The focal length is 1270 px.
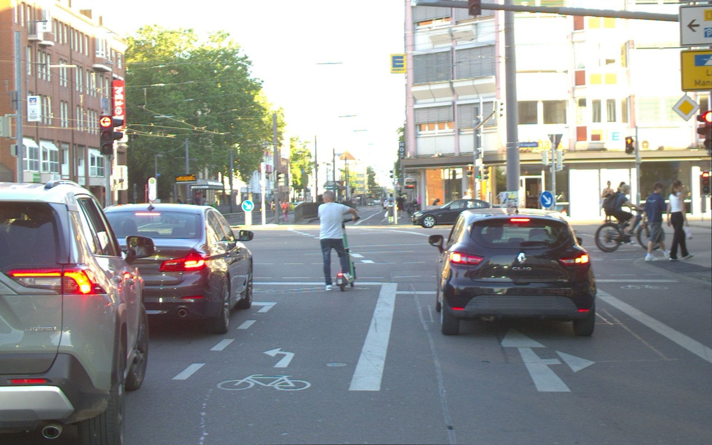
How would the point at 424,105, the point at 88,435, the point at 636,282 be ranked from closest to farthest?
the point at 88,435 < the point at 636,282 < the point at 424,105

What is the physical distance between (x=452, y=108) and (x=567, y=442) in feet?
210

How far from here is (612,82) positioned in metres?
68.8

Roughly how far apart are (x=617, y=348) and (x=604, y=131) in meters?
56.7

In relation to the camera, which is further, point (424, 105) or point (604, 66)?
point (424, 105)

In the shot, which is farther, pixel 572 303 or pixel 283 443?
pixel 572 303

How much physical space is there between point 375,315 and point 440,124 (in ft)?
185

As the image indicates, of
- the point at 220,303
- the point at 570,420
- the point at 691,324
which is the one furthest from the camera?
the point at 691,324

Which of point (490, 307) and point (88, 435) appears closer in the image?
point (88, 435)

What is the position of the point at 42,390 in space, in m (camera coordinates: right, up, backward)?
(-1.65, -0.91, -6.73)

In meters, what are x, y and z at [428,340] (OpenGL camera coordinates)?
(0.84, -1.37, -14.31)

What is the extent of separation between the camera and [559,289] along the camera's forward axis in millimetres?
13830

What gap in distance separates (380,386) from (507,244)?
384cm

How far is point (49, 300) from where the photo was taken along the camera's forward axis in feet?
22.2

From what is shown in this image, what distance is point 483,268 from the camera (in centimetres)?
1397

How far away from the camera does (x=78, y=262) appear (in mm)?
6912

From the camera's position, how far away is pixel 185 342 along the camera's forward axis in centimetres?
1393

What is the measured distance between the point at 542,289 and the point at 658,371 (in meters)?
2.12

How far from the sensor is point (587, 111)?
75.2 metres

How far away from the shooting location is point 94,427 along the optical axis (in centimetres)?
702

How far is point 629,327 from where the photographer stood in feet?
52.1

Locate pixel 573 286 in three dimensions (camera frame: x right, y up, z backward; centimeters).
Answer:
(239, -74, -1383)

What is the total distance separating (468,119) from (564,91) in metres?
5.64
